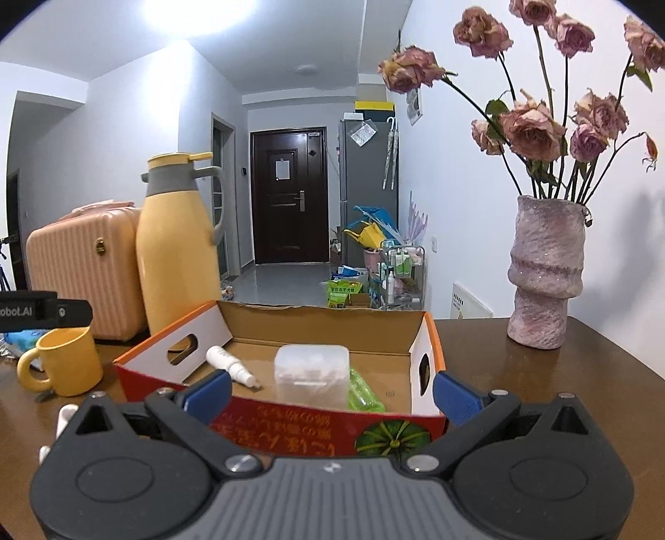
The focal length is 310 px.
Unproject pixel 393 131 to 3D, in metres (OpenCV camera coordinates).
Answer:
(0.585, -1.648, 2.664)

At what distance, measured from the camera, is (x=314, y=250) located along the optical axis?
15.786ft

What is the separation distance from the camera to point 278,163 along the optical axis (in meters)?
4.429

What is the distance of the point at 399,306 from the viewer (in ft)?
6.946

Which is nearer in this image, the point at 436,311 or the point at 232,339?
the point at 232,339

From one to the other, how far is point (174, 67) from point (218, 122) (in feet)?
3.802

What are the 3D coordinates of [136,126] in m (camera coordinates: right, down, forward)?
(-1.920, -1.685, 2.197)

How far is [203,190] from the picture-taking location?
3024 mm

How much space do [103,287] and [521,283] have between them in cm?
70.2

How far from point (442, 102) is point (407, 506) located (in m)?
1.835

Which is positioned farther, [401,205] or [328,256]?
[328,256]

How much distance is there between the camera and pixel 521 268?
0.430 meters

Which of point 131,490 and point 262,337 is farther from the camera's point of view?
point 262,337

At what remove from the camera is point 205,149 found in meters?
2.911

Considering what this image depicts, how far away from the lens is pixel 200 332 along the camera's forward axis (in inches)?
16.75

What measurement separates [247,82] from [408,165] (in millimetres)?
2851

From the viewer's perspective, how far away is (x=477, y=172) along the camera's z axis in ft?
3.673

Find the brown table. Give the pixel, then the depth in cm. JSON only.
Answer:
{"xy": [559, 386], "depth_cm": 32.9}
